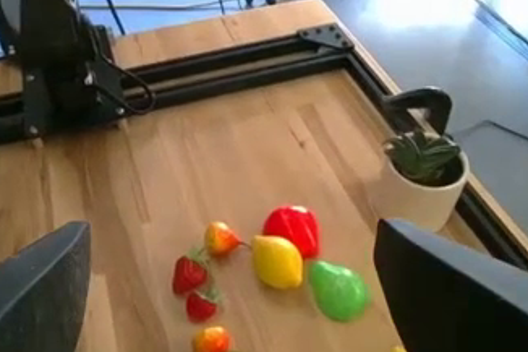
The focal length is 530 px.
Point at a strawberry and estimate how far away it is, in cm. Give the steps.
Position in the image: (191, 266)
Edge pixels: (171, 281), (206, 263)
Span in the image = √((206 − 171)² + (281 − 263)²) = 39 px
Physical span ≈ 3.6 cm
Depth = focal length × physical span ÷ span in the image = 530 × 3.6 ÷ 39 = 48.9 cm
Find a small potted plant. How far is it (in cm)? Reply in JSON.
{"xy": [415, 193], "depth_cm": 48.0}
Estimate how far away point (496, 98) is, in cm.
192.2
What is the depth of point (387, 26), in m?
2.30
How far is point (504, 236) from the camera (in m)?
0.49
